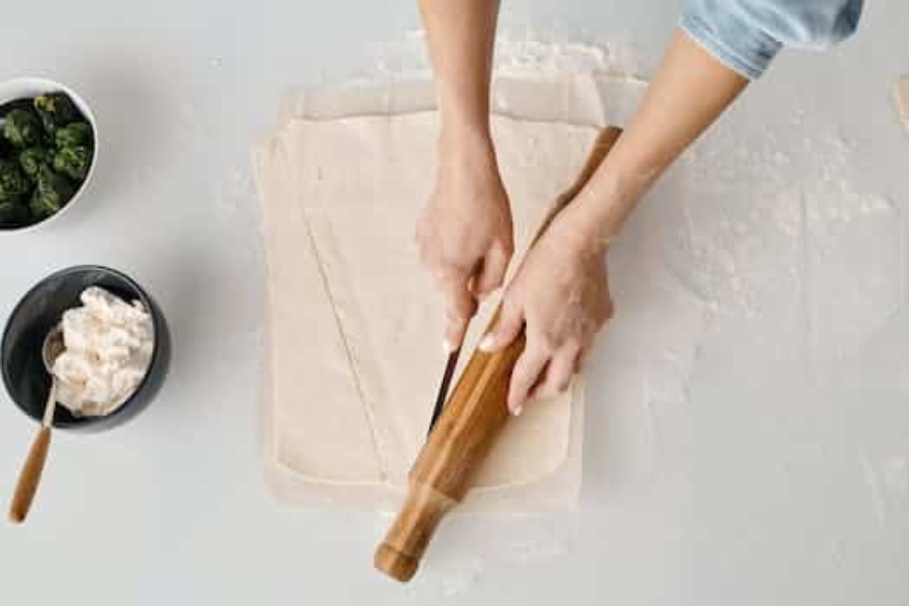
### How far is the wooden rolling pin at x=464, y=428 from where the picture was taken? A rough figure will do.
110 cm

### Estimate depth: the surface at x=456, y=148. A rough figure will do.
110 cm

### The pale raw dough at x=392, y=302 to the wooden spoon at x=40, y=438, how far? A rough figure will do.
31 cm

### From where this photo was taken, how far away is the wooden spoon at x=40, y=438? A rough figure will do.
111 cm

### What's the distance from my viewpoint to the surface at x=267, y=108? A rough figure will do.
127 cm

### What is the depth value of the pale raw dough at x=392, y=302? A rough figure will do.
119 cm

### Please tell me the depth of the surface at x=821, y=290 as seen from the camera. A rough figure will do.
120 cm

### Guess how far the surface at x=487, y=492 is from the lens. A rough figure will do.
115 cm

